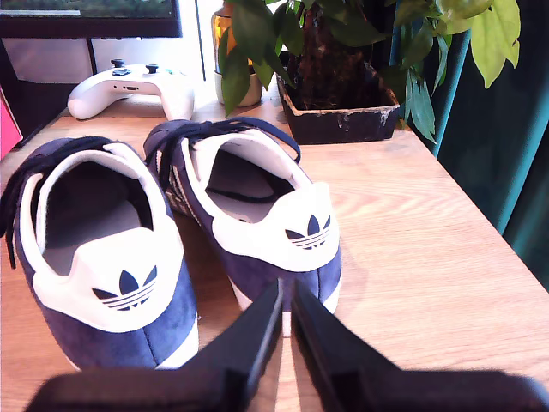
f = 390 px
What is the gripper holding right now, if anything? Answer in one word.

Nothing

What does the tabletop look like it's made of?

It looks like it's made of light wood or a wood-effect material.

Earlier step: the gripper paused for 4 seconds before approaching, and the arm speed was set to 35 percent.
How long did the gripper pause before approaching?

The gripper paused for 4 seconds.

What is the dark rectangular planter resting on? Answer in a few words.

On the wooden table

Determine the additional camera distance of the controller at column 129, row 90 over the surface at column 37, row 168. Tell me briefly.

Something like 10.3 inches.

